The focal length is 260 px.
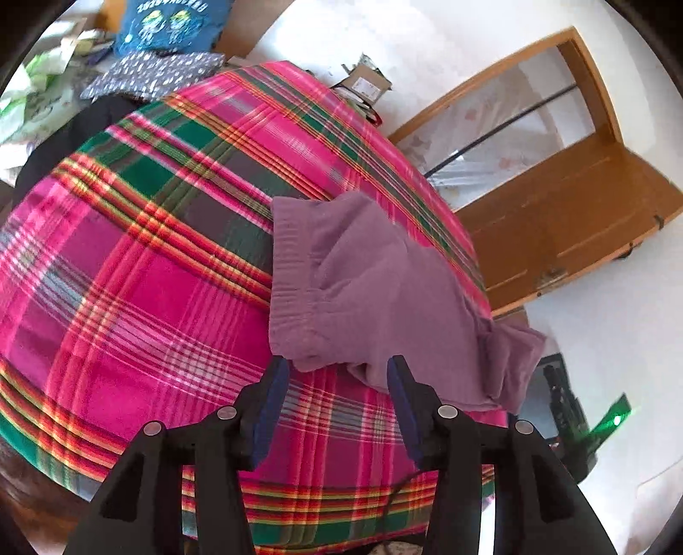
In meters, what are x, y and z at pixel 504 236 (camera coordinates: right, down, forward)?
(0.951, -0.334, 1.296)

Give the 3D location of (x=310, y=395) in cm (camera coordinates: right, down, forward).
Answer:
(-2.1, 7.2, 17.7)

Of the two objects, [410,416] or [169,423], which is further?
[169,423]

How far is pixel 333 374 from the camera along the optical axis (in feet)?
0.65

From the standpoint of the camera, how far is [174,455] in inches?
2.34

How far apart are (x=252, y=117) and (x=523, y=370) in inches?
21.86

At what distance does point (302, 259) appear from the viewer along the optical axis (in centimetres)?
19.9

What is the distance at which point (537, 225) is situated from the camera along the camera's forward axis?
1121 millimetres

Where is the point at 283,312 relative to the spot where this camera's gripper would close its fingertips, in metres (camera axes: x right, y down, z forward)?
(-0.038, -0.023, 0.043)

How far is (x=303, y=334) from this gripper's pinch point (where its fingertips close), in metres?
0.05

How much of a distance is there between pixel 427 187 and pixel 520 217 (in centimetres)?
106.9

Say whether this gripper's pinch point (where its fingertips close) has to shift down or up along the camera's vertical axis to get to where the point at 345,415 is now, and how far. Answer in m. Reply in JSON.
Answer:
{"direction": "down", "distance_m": 0.060}

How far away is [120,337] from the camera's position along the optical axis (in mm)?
104

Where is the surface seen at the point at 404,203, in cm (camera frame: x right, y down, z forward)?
(11.6, -16.6, 45.2)

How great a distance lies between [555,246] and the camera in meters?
0.96

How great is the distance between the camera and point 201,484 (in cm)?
4.5

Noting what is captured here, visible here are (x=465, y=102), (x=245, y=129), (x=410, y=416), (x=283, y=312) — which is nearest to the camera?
(x=410, y=416)

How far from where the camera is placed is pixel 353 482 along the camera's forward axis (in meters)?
0.17

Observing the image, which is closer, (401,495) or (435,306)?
(401,495)

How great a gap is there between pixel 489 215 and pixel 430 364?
1622 mm

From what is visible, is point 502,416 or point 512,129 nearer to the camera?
point 502,416

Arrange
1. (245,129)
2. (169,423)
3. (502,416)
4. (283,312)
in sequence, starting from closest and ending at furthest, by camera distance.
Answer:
(169,423) → (283,312) → (245,129) → (502,416)

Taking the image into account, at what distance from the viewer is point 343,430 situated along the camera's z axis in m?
0.18

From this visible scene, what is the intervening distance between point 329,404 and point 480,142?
1.91 meters

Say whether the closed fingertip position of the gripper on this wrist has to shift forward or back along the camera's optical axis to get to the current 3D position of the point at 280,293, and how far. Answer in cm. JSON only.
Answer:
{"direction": "forward", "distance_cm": 4.8}

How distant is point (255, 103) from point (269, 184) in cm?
15.3

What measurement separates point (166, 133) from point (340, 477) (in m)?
0.32
